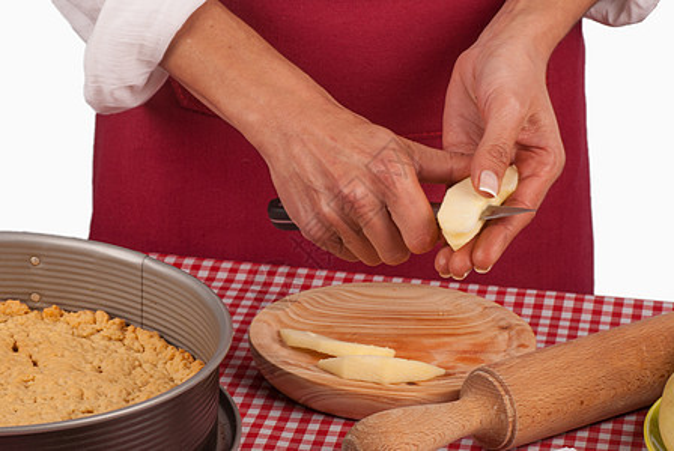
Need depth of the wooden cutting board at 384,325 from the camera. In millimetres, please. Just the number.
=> 1094
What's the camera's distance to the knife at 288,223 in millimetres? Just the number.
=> 1105
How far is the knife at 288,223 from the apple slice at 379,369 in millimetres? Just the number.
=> 137
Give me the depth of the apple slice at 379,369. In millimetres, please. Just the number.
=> 1016
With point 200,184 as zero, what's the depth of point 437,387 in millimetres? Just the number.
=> -280
